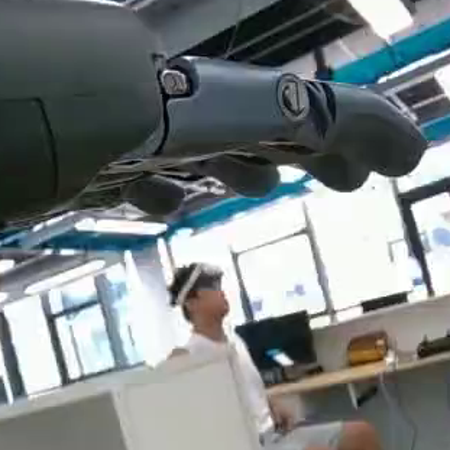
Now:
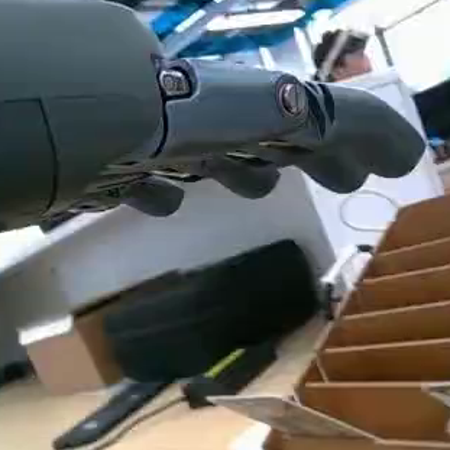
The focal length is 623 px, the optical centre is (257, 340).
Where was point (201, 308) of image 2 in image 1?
out of view
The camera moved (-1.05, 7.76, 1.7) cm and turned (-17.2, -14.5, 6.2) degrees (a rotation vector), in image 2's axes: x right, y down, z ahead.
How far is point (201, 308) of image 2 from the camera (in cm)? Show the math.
Same point in image 1: out of view, so can't triangulate
Depth by eye ≈ 68.1 cm
